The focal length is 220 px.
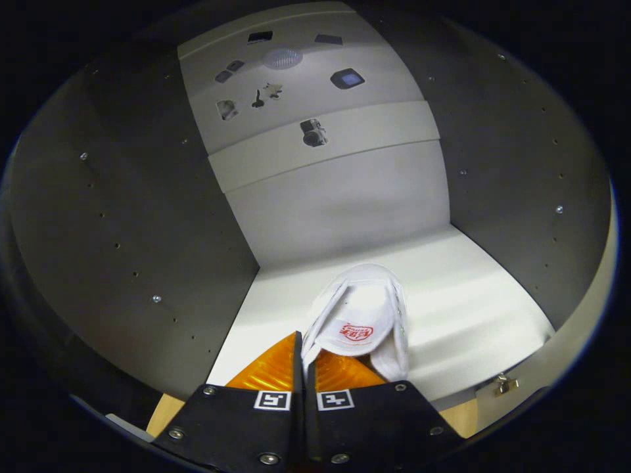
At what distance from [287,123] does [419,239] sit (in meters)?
0.281

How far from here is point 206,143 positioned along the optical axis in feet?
0.898

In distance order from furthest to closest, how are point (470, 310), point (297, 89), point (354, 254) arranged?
point (354, 254) → point (297, 89) → point (470, 310)

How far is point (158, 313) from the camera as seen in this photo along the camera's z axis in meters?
0.141

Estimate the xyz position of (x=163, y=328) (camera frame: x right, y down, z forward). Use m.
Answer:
(-0.135, 0.093, 0.139)

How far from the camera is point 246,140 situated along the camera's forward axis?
0.896 ft

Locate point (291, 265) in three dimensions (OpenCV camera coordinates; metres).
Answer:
(-0.040, 0.055, 0.357)

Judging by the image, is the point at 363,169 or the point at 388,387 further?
the point at 363,169

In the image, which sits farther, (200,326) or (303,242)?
(303,242)

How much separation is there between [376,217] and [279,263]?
0.185 m

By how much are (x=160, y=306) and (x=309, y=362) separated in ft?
0.473

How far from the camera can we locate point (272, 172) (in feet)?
0.968

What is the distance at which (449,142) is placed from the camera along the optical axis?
233 mm

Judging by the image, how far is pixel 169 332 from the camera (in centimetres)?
14.3

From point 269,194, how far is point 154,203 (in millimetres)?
171

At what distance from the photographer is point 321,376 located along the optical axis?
8.5 cm

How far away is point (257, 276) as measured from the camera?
1.141ft

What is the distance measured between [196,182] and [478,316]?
1.235 ft

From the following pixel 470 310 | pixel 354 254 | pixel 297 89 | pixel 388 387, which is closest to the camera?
pixel 388 387

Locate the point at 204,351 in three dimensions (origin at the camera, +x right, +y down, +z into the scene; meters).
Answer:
(-0.117, 0.138, 0.174)

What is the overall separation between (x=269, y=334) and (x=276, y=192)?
0.223 m

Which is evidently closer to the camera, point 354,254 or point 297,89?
point 297,89

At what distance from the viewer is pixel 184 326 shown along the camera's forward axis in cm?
16.5
